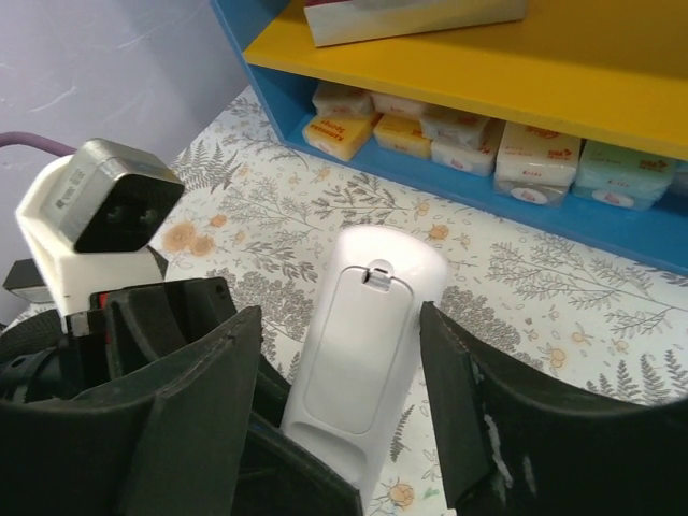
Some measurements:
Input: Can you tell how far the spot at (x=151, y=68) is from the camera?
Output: About 570 mm.
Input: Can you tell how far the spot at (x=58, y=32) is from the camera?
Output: About 474 mm.
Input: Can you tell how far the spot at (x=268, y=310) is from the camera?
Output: About 453 mm.
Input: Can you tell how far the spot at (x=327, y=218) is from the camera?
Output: About 495 mm.
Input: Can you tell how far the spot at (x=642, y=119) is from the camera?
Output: About 288 mm.
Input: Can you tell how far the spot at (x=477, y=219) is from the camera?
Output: About 446 mm.
